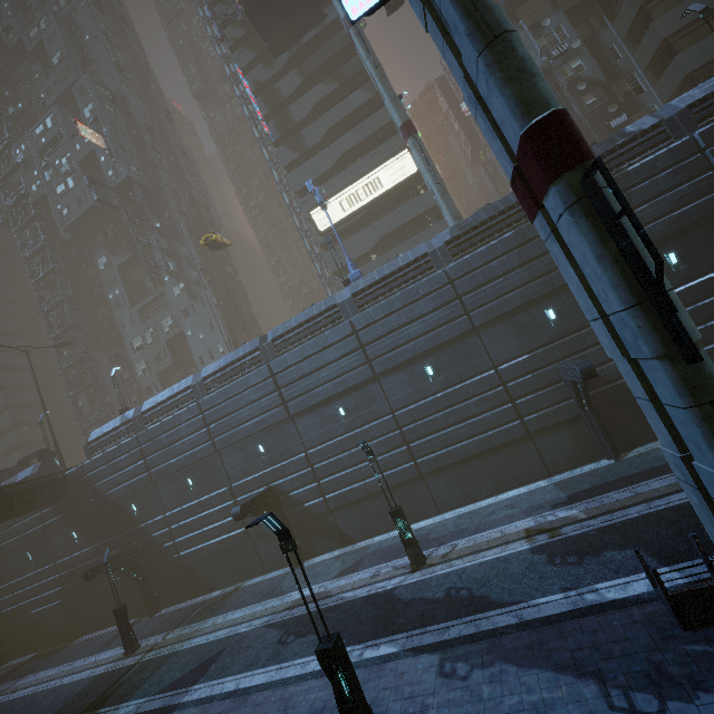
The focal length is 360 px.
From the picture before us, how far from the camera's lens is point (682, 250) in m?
16.3

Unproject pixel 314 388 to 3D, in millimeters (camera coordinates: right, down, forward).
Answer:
(-2596, 1922, 21578)

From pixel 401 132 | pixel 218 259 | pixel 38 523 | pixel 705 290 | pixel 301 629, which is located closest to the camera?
pixel 301 629

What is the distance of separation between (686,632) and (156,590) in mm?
29674

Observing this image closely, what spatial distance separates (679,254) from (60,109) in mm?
64879

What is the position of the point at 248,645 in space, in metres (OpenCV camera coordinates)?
(-4.52, 11.99, 14.84)

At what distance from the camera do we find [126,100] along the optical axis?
148ft

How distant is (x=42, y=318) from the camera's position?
149 feet

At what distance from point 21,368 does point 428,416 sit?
67.7 meters

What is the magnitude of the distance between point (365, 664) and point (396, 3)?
40.4 meters

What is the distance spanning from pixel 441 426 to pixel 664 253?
13148 mm

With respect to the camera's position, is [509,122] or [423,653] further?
[423,653]

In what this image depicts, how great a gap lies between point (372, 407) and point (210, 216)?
4425 cm

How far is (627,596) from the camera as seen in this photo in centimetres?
888

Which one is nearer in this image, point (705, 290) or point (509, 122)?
point (509, 122)

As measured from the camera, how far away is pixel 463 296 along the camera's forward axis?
19125 millimetres

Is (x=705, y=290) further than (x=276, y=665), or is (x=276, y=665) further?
(x=705, y=290)

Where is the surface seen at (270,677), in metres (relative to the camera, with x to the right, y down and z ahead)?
(-2.92, 10.84, 12.06)

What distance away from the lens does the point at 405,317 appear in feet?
65.2

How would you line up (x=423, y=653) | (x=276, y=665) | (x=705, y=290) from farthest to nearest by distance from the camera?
(x=705, y=290) → (x=276, y=665) → (x=423, y=653)

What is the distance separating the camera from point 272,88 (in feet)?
117

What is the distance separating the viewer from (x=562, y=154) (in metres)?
6.16

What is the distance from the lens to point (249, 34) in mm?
37000
